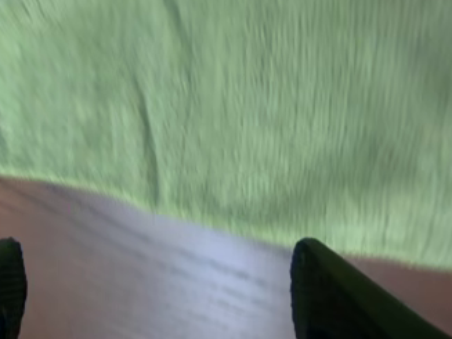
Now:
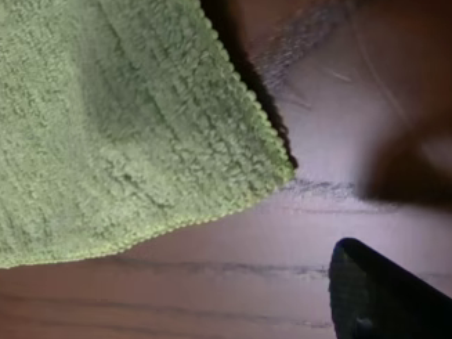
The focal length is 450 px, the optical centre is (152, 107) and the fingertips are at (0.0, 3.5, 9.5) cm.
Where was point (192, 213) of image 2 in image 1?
[404, 253]
